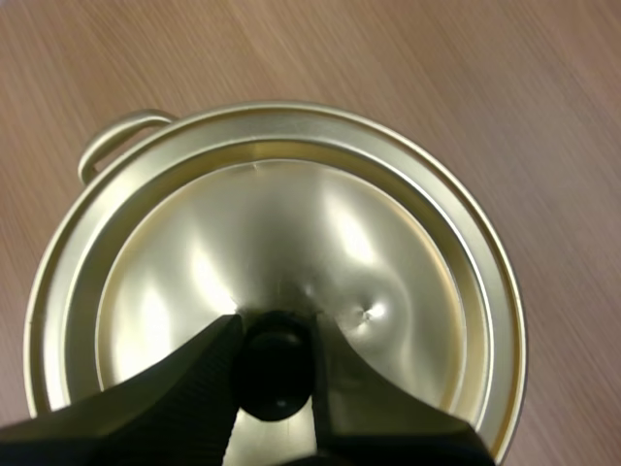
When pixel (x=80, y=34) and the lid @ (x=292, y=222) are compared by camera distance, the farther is pixel (x=80, y=34).
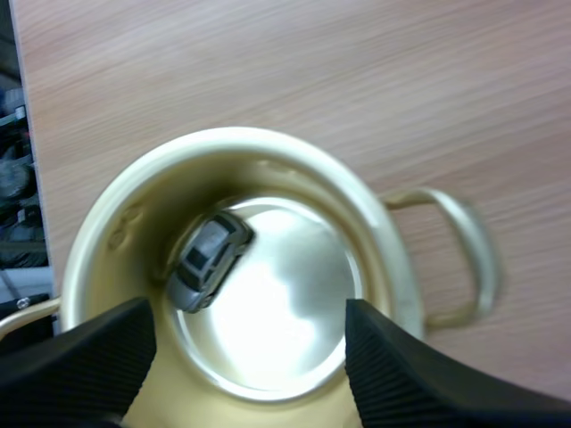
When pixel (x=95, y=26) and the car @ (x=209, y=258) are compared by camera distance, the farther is pixel (x=95, y=26).
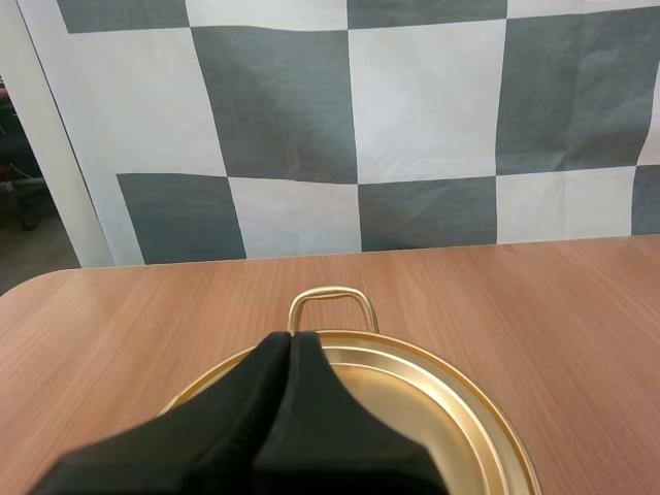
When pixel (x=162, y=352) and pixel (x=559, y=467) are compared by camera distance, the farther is pixel (x=162, y=352).
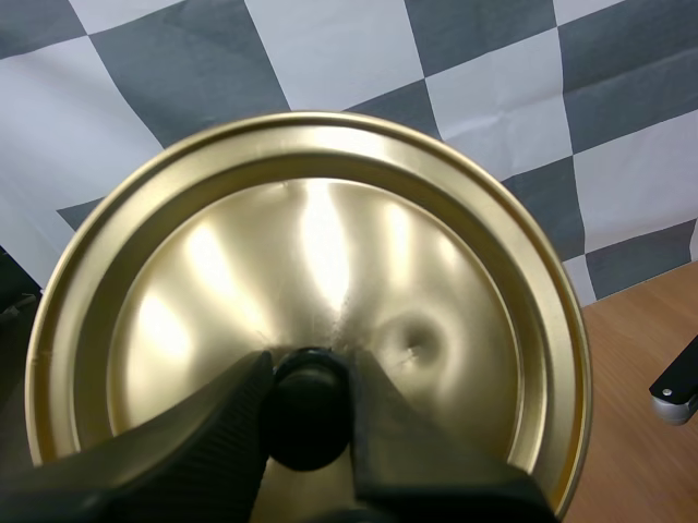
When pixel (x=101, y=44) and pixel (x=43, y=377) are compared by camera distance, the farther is pixel (x=101, y=44).
